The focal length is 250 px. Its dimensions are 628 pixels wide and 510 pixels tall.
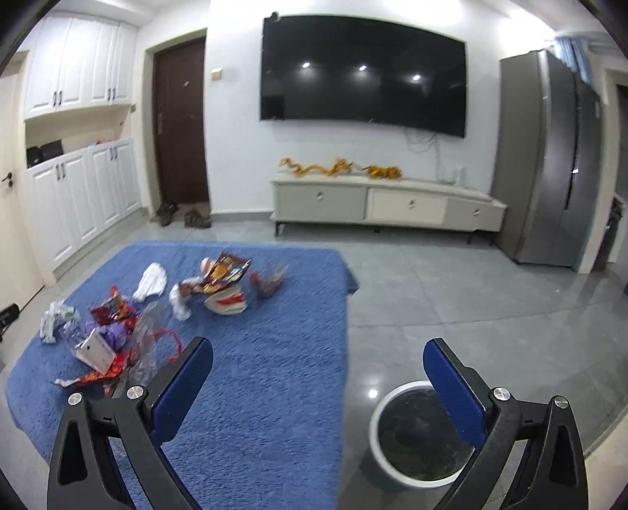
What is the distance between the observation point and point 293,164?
1676mm

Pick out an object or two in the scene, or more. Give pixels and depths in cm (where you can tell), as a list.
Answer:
- rug (253,377): 26.4 cm
- wall TV (362,70): 137.7 cm
- grey fridge (552,163)
- low TV cabinet (386,207): 164.3 cm

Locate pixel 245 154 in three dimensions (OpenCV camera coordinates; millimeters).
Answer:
(-529, -783, 1775)

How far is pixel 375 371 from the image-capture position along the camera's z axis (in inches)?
30.28

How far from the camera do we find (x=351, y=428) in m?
0.58

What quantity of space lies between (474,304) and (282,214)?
131.1cm

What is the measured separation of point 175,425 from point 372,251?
1575mm

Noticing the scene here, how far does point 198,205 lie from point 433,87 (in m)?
2.53

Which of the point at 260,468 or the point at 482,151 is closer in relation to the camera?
the point at 260,468

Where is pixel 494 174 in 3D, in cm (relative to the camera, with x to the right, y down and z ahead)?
(156.5, -73.1, 168.5)

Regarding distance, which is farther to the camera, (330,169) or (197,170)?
(197,170)

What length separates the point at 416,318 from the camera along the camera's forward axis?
3.304ft

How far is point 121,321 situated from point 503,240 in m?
2.27

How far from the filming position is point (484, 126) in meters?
1.53

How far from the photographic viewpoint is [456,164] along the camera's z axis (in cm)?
171.1

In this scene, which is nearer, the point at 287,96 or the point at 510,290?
the point at 510,290

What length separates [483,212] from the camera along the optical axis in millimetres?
1592

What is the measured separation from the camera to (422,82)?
1379mm
